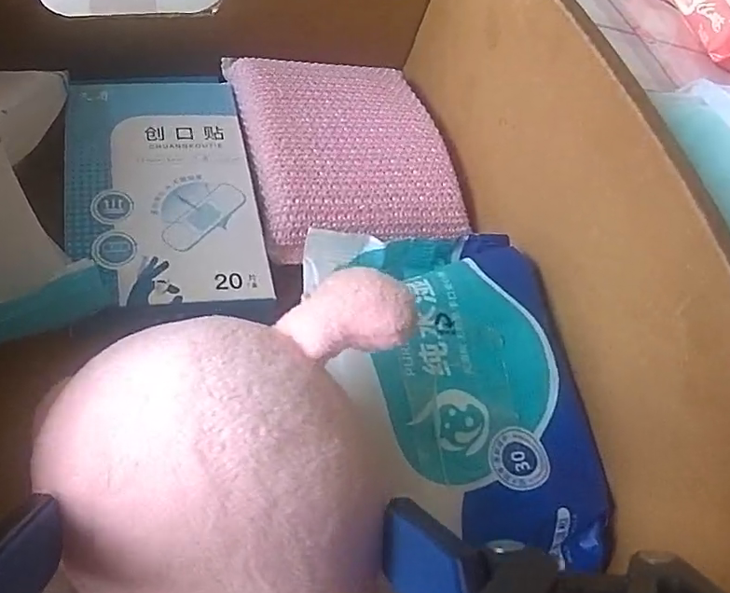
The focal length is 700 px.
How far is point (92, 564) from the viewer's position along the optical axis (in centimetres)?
12.3

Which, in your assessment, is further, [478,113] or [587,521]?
[478,113]

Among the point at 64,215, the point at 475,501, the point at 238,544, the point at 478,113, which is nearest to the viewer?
the point at 238,544

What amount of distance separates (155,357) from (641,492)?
5.87 inches

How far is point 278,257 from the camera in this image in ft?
0.812

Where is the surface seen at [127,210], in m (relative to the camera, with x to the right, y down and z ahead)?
(-0.082, -0.031, 0.234)

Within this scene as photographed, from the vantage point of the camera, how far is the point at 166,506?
4.78 inches

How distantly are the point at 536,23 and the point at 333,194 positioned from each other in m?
0.100

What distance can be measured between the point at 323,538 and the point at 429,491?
0.061 meters

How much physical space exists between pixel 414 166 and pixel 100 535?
0.195m

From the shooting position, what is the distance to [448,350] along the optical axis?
8.12 inches

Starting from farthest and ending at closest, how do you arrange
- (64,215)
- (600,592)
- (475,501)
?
(64,215) → (475,501) → (600,592)

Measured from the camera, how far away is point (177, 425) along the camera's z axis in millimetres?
127

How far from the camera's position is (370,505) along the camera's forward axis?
0.137 m

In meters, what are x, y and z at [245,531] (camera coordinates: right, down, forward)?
(-0.021, 0.043, 0.122)

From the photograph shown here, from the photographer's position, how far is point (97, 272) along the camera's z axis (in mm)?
208

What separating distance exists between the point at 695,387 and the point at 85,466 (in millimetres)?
158

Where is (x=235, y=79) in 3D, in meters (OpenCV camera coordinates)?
(-0.053, -0.094, 0.286)

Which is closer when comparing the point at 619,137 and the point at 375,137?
the point at 619,137

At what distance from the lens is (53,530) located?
117mm

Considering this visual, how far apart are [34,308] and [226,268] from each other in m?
0.066

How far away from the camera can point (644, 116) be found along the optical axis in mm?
193

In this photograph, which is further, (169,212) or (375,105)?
(375,105)
